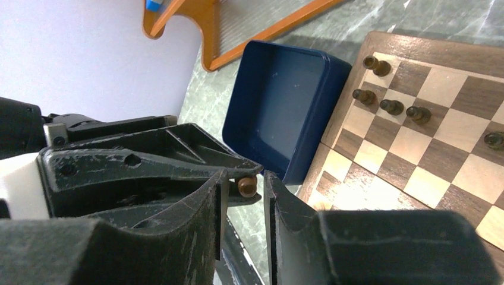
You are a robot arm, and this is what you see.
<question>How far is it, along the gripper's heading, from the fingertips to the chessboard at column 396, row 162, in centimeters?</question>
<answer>7.1 centimeters</answer>
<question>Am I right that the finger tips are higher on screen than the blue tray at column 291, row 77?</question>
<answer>no</answer>
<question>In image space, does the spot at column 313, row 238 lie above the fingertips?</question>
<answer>no</answer>
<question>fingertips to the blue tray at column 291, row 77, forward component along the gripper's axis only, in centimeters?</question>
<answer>27.1 centimeters</answer>
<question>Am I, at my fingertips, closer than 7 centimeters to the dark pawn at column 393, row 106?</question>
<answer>no</answer>
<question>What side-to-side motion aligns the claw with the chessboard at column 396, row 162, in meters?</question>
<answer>right: 0.148 meters</answer>
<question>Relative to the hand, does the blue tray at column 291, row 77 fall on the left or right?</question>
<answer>right</answer>
